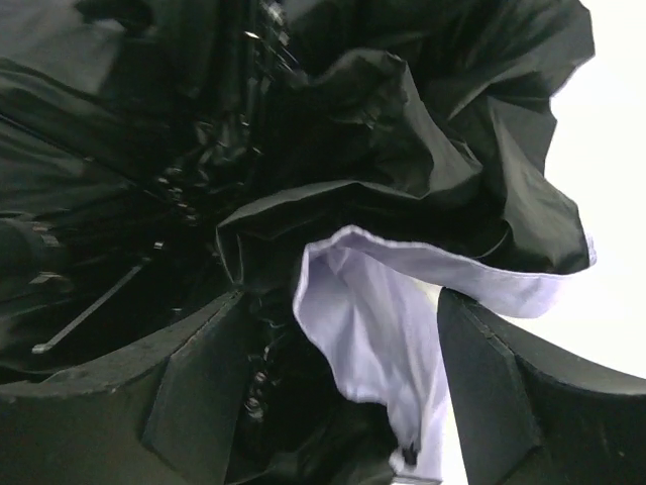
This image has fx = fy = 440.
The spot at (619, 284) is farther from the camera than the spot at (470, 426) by 10.1 cm.
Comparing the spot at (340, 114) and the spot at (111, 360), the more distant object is the spot at (340, 114).
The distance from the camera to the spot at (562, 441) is 6.1 cm.
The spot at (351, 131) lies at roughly 13.2 cm from the camera.
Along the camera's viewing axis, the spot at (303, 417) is 15.9 cm out.
